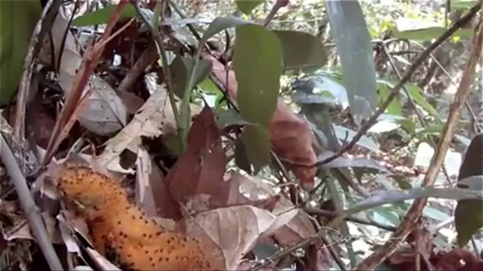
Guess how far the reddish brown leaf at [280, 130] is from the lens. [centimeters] 68.6 cm
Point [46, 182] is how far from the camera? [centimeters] 53.7 cm
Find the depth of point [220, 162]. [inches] 23.5 in
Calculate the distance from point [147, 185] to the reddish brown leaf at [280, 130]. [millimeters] 146 mm
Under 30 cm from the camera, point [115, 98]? no
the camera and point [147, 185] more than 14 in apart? yes
